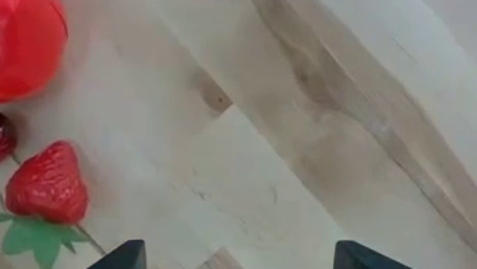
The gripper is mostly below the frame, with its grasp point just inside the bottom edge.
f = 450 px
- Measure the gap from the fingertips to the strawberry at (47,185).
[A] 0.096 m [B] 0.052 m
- [A]
